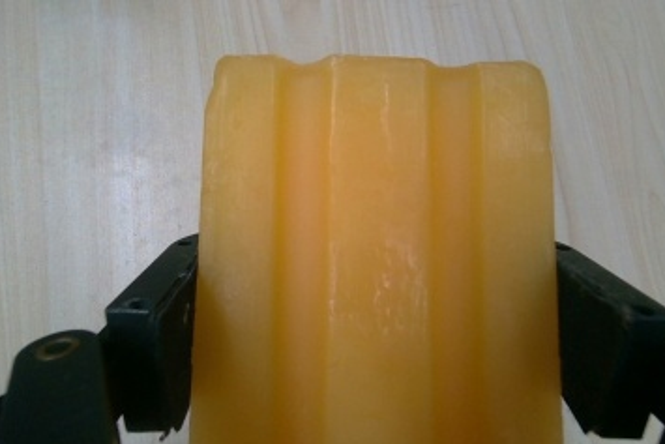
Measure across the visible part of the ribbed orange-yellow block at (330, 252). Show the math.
Actual size ≈ 6.7 cm
Endpoints: (199, 252), (555, 252)
Apparent size = 555 - 199 = 356 px
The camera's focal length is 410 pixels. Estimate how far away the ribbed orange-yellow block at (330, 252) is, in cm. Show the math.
Depth = focal length * actual size / apparent size = 410 * 6.7 / 356 = 7.7 cm
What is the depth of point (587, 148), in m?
0.224
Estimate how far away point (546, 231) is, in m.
0.076
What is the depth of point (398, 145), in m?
0.076
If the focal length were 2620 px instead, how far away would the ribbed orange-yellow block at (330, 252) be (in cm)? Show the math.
Depth = focal length * actual size / apparent size = 2620 * 6.7 / 356 = 49.3 cm
